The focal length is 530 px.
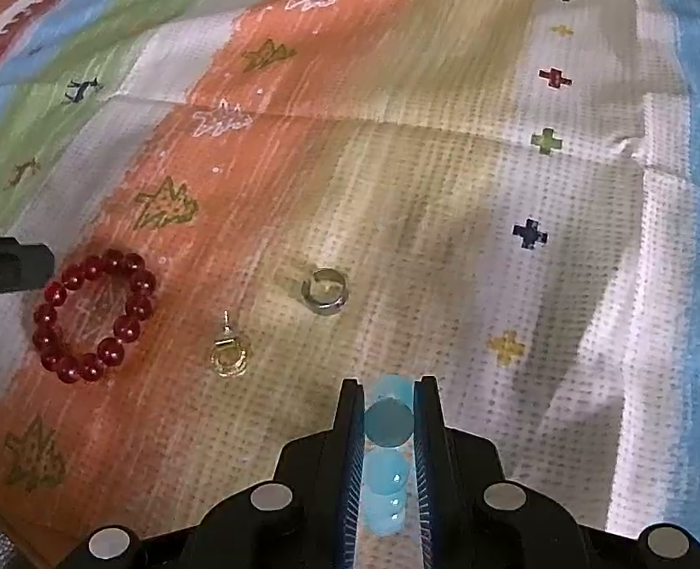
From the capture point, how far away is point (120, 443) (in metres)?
0.213

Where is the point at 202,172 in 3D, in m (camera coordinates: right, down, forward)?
(-0.085, -0.063, 0.288)

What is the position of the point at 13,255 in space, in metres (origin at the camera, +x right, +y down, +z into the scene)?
(-0.130, -0.010, 0.172)

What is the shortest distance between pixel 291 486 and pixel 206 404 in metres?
0.145

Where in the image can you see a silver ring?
(326, 289)

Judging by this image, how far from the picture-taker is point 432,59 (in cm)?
30.4

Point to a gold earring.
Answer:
[230, 357]

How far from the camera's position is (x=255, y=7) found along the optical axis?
36.7cm

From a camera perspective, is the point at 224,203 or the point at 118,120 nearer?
the point at 224,203

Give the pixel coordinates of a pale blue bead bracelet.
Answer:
(386,424)

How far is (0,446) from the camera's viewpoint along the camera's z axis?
0.213 m

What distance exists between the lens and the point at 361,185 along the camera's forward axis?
0.262 metres

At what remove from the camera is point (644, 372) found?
19.4 cm

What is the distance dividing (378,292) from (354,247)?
27 mm

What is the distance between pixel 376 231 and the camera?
0.819ft

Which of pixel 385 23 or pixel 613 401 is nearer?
pixel 613 401

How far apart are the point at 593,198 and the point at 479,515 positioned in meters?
0.204

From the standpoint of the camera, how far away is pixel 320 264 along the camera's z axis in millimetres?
243

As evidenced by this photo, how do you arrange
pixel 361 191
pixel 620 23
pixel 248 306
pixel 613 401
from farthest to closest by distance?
pixel 620 23, pixel 361 191, pixel 248 306, pixel 613 401

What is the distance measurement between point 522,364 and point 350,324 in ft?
0.245
